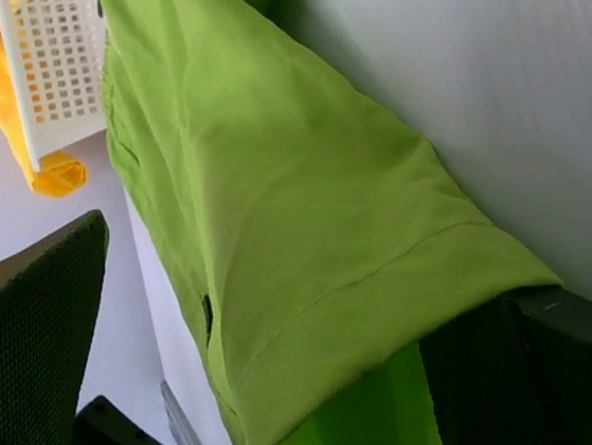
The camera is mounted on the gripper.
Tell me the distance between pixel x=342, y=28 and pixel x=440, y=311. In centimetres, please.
~9.5 cm.

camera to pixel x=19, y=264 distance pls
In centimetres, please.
~10.8 cm.

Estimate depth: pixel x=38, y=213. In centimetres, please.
~78.5 cm.

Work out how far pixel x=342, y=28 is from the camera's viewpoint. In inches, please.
~6.5 in.

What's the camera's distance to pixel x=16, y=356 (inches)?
~3.7 in.

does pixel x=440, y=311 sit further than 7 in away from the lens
No.

